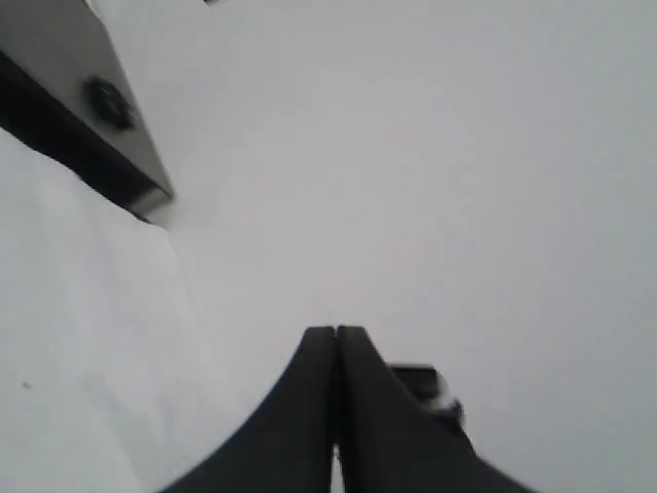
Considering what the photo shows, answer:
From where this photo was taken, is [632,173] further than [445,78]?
No

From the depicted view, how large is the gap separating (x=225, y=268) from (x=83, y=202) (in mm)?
305

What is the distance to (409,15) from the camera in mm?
999

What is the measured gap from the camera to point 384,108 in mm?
974

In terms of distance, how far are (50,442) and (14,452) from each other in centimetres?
4.1

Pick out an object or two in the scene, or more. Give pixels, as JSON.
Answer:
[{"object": "small dark block", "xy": [418, 381]}]

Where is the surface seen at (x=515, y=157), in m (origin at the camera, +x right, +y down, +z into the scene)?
(0.317, -0.114, 0.866)

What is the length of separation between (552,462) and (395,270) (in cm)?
36.0

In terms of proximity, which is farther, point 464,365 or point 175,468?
point 464,365

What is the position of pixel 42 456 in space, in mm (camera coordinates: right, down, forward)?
(-222, 179, 395)

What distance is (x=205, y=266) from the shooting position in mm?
964

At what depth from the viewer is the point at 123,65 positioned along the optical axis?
1213 mm

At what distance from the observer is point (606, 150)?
814mm

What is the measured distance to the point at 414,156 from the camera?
3.056 ft

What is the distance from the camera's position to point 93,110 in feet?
2.534

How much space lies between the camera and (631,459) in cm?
68.9

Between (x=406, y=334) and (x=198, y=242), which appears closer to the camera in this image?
(x=406, y=334)

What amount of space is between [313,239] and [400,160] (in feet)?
0.717
